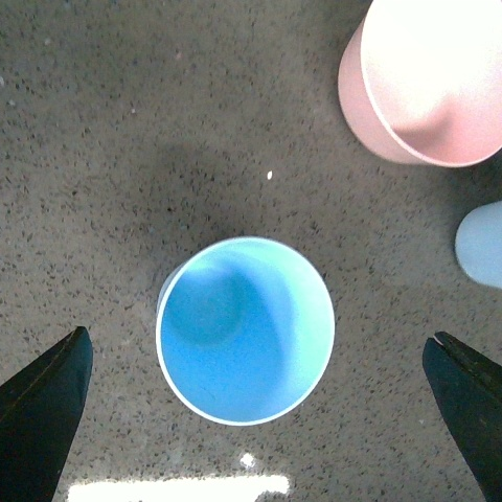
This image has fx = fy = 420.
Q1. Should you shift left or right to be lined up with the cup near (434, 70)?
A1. right

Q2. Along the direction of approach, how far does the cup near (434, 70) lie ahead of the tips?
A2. approx. 9.0 inches

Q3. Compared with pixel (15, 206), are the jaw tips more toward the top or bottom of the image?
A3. bottom

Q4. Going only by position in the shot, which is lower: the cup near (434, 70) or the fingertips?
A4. the fingertips

